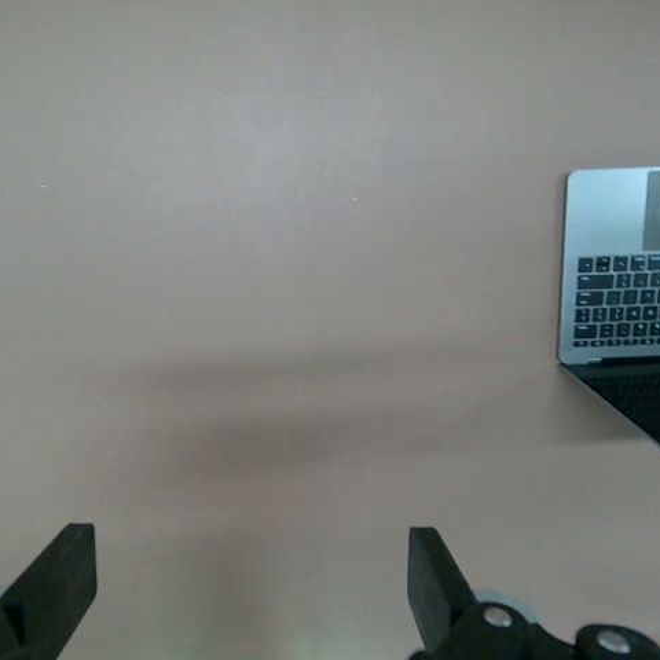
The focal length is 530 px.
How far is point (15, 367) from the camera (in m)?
0.59
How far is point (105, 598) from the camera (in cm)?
64.9
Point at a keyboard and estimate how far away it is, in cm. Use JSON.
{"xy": [635, 299], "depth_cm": 58.3}
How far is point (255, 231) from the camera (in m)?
0.57
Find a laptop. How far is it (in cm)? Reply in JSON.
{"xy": [642, 264], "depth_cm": 57.6}
